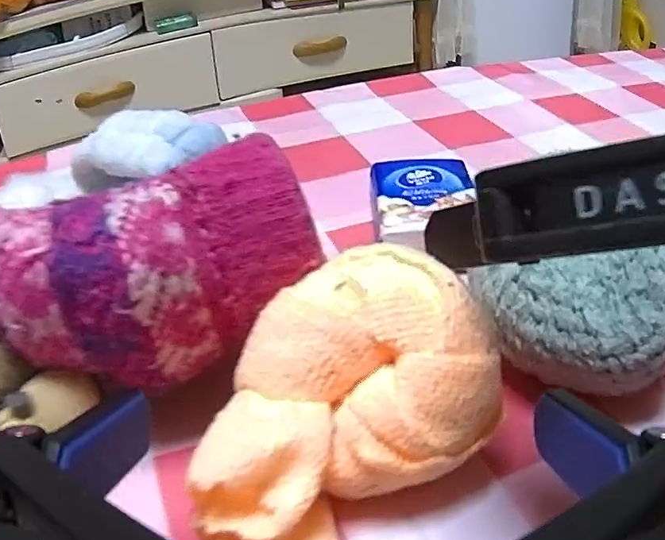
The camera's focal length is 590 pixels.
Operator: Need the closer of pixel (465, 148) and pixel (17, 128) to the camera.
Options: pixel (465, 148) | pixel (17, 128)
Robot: pixel (465, 148)
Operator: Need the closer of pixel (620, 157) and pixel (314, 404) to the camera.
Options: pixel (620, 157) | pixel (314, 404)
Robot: pixel (620, 157)
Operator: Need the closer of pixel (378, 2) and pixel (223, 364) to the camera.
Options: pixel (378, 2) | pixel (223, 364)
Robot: pixel (223, 364)
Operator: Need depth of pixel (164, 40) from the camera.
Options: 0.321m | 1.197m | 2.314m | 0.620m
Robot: 1.197m
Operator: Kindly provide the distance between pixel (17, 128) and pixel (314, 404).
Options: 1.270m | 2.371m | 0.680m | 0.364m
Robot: 1.270m
